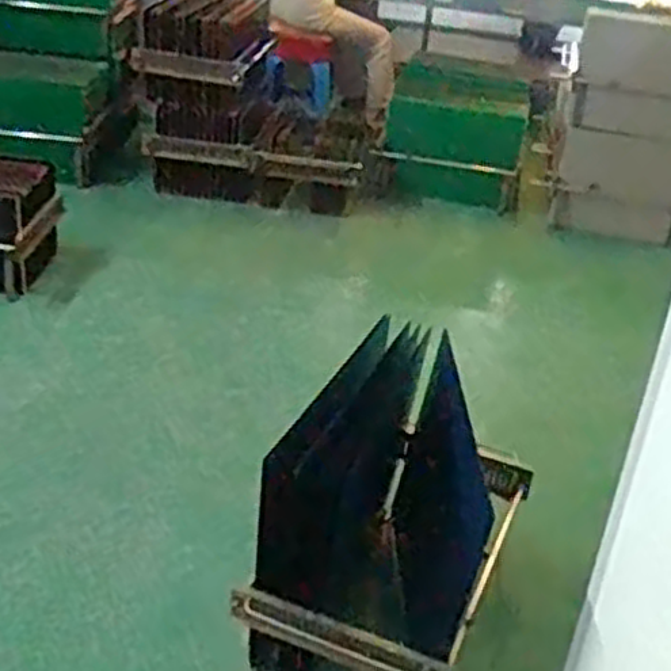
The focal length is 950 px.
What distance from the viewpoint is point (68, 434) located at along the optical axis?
97.87 inches

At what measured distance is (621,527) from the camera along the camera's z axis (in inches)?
58.94

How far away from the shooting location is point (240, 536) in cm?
216.1

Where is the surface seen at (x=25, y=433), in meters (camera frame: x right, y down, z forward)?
(-0.801, 0.251, 2.483)

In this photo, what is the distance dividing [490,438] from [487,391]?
0.195 metres

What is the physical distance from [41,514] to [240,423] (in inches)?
23.12

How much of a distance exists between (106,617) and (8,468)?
0.566 m

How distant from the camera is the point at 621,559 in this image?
4.925ft

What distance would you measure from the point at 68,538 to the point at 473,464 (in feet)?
2.978

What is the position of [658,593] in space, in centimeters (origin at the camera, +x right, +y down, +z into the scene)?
(49.9, 39.8, 148.6)

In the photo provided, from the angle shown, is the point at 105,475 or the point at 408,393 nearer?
the point at 408,393

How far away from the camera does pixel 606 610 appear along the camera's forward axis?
5.003ft

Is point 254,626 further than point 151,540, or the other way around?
point 151,540

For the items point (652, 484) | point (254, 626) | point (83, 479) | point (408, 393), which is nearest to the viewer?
point (652, 484)

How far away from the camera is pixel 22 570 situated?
206.0 cm

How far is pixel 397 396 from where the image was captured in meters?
2.054

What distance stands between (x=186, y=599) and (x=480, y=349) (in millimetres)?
1110

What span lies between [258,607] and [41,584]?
539 mm

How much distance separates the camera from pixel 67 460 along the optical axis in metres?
2.397

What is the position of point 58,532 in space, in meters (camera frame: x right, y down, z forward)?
(-0.619, 0.439, 2.160)

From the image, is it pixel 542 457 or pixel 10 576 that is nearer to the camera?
pixel 10 576

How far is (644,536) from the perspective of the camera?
1.475m

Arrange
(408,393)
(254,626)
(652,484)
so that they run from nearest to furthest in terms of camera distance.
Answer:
(652,484)
(254,626)
(408,393)
